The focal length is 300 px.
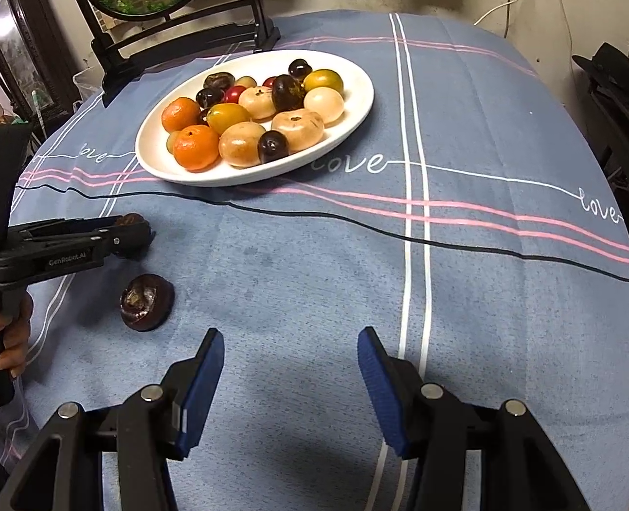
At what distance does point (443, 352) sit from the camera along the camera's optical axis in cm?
15.1

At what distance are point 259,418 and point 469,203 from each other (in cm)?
20.3

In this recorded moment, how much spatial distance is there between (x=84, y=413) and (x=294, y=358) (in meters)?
0.123

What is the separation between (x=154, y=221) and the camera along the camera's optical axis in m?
0.245

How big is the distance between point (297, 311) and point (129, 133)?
363 mm

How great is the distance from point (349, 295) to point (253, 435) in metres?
0.101

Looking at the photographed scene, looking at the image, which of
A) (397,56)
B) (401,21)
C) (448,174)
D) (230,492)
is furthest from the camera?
(401,21)

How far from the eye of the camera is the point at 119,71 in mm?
447

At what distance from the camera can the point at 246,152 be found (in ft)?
0.761

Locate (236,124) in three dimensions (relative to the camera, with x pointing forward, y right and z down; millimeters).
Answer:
(240, -68, -116)

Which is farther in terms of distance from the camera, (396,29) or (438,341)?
(396,29)

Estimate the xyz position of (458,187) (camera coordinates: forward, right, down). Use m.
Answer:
(0.209, 0.113, -0.053)

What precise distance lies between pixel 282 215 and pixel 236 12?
3.749 feet

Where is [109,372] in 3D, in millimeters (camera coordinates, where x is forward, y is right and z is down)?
(170, -150, 87)

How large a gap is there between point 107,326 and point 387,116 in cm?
31.5

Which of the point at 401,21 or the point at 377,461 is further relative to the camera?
the point at 401,21

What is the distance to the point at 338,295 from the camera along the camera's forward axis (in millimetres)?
184

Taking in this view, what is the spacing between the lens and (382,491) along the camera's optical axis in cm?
11.8

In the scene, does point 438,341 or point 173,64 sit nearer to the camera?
point 438,341

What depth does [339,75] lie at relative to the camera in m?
0.297

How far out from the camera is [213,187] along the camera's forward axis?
0.251 m

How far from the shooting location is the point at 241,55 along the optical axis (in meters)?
0.435

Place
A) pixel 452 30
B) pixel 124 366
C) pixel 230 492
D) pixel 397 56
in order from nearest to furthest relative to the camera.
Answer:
pixel 230 492 → pixel 124 366 → pixel 397 56 → pixel 452 30
